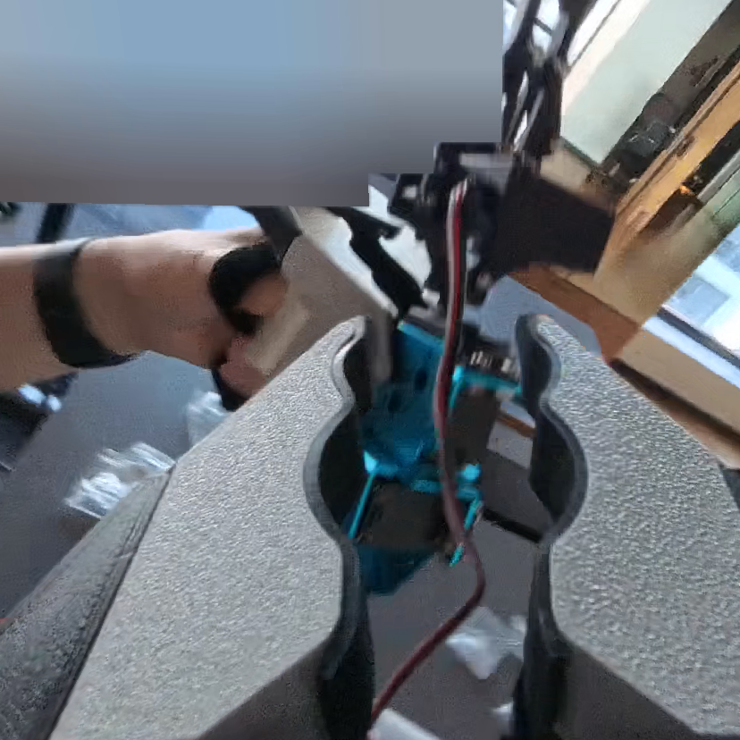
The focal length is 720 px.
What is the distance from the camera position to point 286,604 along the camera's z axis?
7.7 cm

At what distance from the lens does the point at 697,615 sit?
0.229ft

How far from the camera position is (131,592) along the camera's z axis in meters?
0.081

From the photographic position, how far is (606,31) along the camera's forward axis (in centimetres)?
287.0

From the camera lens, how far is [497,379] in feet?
0.641
